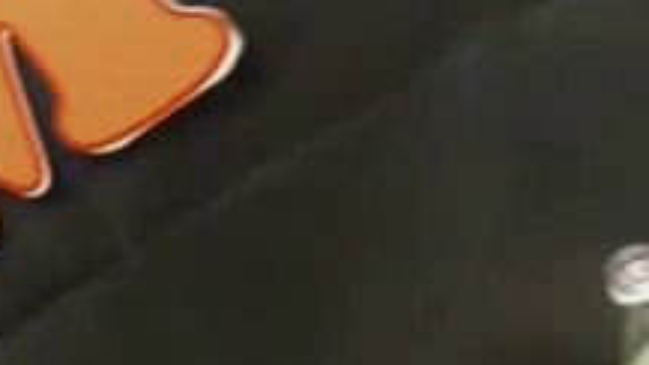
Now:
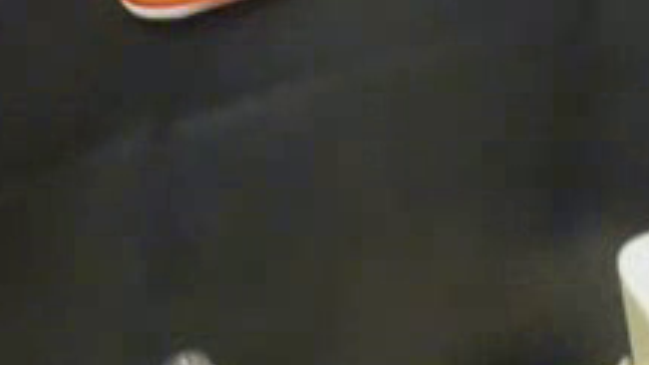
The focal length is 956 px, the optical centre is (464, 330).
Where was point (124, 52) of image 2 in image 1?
out of view
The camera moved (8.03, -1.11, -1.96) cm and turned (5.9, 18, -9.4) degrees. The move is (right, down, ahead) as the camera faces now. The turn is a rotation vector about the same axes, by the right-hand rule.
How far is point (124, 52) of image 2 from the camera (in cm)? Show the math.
Same point in image 1: out of view, so can't triangulate
Estimated depth ≈ 59.8 cm
